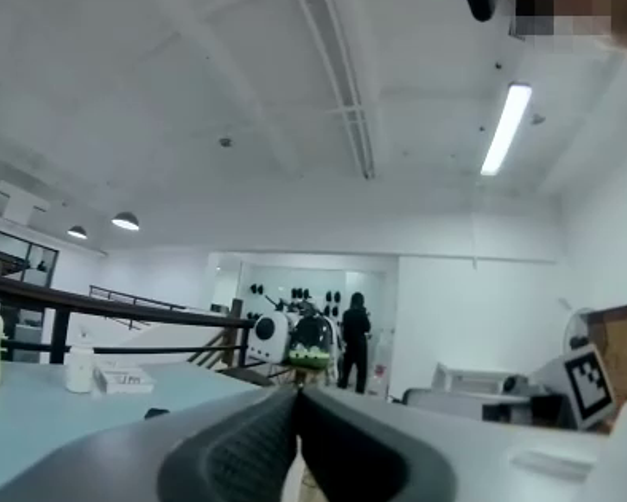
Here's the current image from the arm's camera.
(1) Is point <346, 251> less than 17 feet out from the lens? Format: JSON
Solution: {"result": true}
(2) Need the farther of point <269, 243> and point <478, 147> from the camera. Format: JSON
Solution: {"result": "point <269, 243>"}
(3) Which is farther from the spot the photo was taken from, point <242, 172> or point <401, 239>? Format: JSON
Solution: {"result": "point <242, 172>"}
